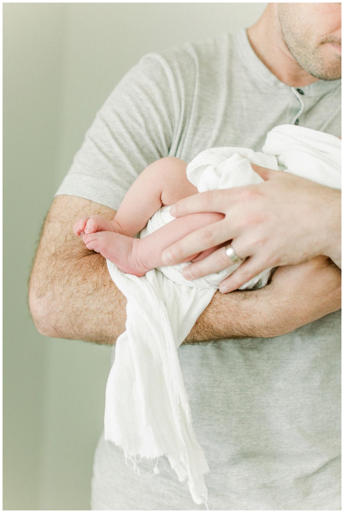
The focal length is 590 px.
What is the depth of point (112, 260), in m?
0.726
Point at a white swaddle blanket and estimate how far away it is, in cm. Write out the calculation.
Location: (179, 307)
Edge pixels: (125, 453), (276, 128)
Size in the image = √((276 − 125)² + (453 − 128)²) = 358 px
Real size ≈ 42.0 cm
Depth = focal length × real size ÷ size in the image = 590 × 42.0 ÷ 358 = 69.2 cm
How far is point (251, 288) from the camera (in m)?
0.746
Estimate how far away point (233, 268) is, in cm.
70.5
